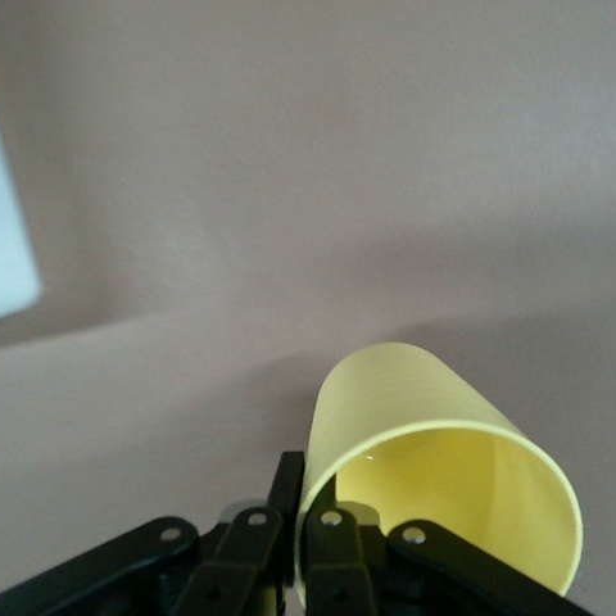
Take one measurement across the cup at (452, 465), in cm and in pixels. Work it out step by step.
Real span ≈ 6.8 cm
Endpoints: (307, 451), (566, 477)
Span in pixels = sqrt((566 - 307)^2 + (477 - 451)^2) = 260 px
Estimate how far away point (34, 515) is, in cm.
25.3
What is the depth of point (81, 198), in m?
0.237
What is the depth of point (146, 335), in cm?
24.7
